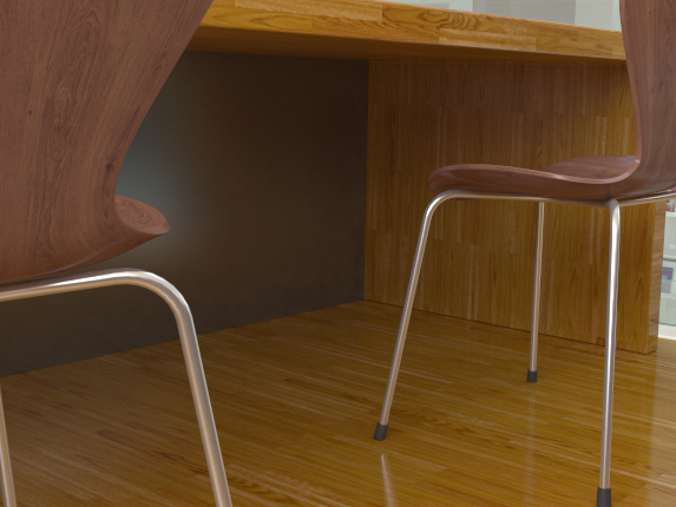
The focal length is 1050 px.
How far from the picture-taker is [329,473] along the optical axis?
53.9 inches

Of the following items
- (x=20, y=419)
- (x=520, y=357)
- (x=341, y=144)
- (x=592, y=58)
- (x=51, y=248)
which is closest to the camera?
(x=51, y=248)

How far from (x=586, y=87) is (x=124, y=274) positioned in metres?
1.44

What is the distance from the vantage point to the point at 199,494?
1.30 m

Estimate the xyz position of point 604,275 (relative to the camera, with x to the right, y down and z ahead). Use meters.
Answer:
(0.53, 0.04, 2.03)

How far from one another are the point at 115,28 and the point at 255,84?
147 cm

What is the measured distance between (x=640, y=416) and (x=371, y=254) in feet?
3.13

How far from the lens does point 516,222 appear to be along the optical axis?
216cm

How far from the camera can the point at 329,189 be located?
2338mm

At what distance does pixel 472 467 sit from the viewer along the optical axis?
1392mm

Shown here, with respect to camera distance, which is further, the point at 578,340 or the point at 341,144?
the point at 341,144

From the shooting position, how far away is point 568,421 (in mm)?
1585

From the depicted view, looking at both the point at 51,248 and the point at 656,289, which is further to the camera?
the point at 656,289

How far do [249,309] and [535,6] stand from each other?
879 mm

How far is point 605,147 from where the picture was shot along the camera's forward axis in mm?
1999

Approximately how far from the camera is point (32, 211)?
2.24 ft

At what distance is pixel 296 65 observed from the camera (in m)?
2.22

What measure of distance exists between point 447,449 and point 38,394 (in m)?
0.68

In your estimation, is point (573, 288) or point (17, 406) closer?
point (17, 406)

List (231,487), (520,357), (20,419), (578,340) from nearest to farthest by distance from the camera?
1. (231,487)
2. (20,419)
3. (520,357)
4. (578,340)

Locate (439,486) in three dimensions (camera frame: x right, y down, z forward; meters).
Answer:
(0.13, 0.30, 1.33)

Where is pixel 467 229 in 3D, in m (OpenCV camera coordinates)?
(0.28, -0.05, 2.24)

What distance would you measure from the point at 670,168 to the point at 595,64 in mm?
674
